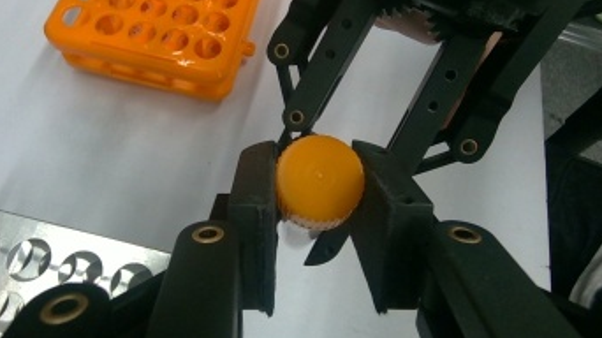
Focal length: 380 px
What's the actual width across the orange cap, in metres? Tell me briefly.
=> Best guess: 0.020 m.
